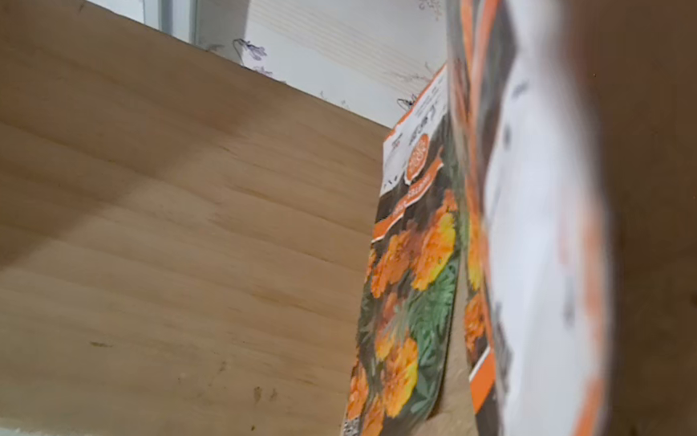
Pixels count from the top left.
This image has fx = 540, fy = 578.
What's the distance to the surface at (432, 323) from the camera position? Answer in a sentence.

The camera is separated from the surface at (432, 323) by 183 mm.

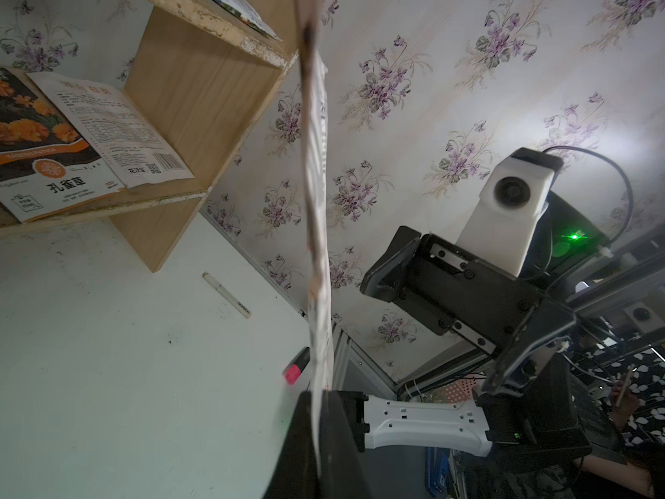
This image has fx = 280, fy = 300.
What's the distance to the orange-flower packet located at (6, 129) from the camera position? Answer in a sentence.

The camera is separated from the orange-flower packet located at (6, 129) by 260 mm.

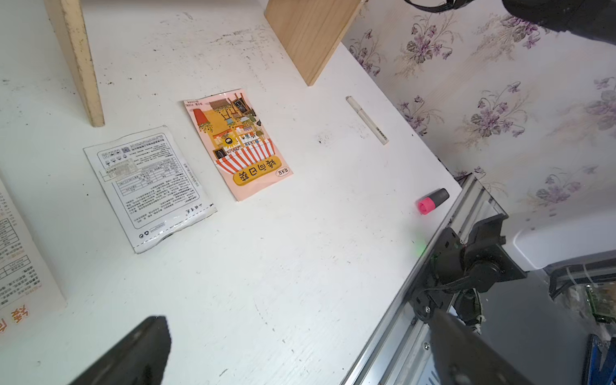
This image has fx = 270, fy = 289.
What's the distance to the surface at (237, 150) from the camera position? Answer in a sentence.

The camera is separated from the surface at (237, 150) by 436 mm.

